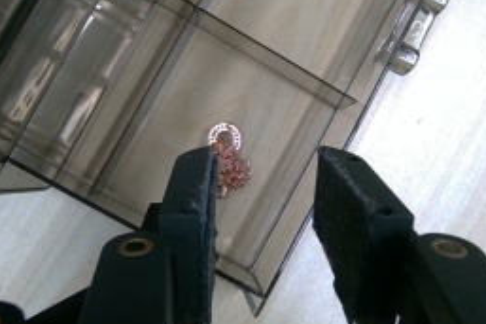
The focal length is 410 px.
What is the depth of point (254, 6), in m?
0.16
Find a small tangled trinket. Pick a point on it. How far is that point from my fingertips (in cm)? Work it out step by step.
Where the fingertips would meet: pixel (265, 182), depth: about 11.4 cm
Small tangled trinket: pixel (235, 169), depth: about 15.5 cm
Ahead = object depth - fingertip depth = 15.5 - 11.4 = 4.1 cm
Right of the fingertips: about -0.8 cm
Down from the fingertips: about -0.2 cm
Total distance = sqrt(ahead^2 + right^2 + down^2) = sqrt(4.1^2 + (-0.8)^2 + (-0.2)^2) = 4.2 cm
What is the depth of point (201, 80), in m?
0.16
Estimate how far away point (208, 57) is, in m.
0.16
